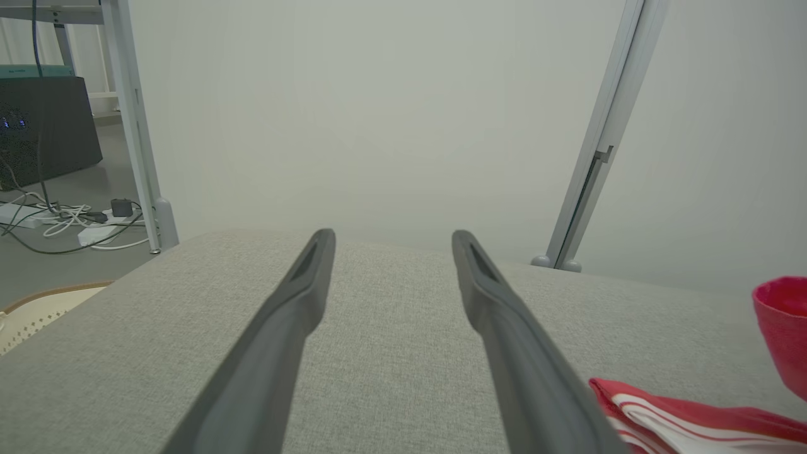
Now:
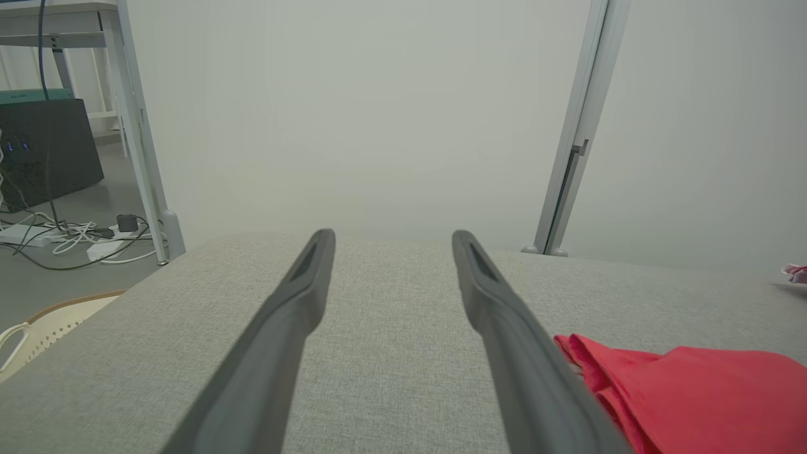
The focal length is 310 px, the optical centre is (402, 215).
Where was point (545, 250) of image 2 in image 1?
[557, 260]
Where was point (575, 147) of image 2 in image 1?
[597, 153]
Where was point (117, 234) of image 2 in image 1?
[110, 219]
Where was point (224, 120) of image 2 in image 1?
[223, 106]
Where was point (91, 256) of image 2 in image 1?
[82, 240]
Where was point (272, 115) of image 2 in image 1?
[275, 103]
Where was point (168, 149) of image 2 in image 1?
[163, 133]
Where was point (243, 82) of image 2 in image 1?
[245, 66]
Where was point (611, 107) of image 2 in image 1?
[639, 112]
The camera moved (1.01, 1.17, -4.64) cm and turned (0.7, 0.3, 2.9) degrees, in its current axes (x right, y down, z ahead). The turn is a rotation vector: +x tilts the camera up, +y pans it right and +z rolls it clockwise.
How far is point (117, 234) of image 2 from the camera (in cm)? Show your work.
Match in image 1: (110, 219)
Lens distortion: too large to triangulate
Depth by eye ≈ 120.7 cm
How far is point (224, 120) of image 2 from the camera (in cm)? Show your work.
Match in image 1: (223, 106)
Lens distortion: small
With the camera's turn undone = (223, 106) rotated by (-0.7, -0.3, -2.9) degrees = (216, 119)
Shift in x = 216 − 224 = -8 px, too small to triangulate
Depth by eye ≈ 76.5 cm
